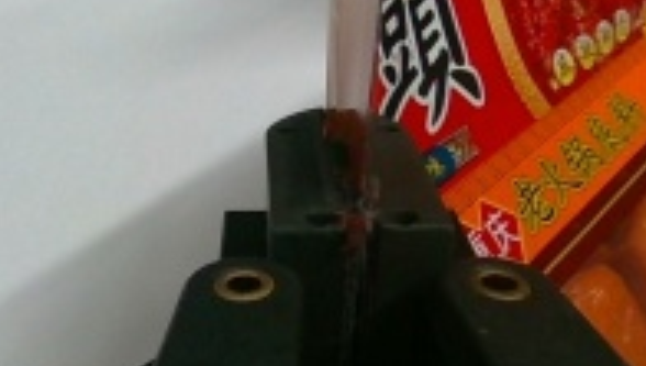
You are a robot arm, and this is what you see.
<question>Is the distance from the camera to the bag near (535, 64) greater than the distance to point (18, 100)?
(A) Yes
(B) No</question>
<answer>B</answer>
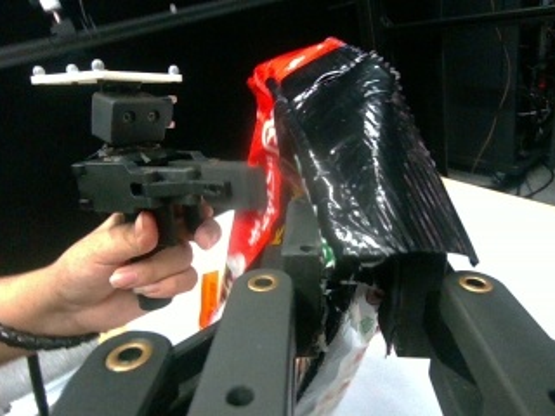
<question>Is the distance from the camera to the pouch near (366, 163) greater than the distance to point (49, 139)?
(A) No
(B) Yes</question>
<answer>A</answer>
